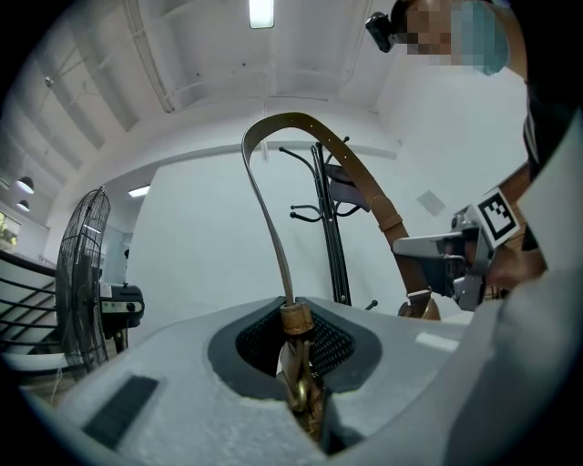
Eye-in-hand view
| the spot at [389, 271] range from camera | 70.4 centimetres |
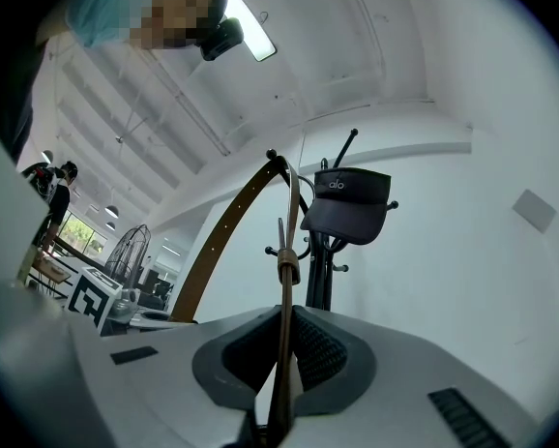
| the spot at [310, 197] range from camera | 88.3 centimetres |
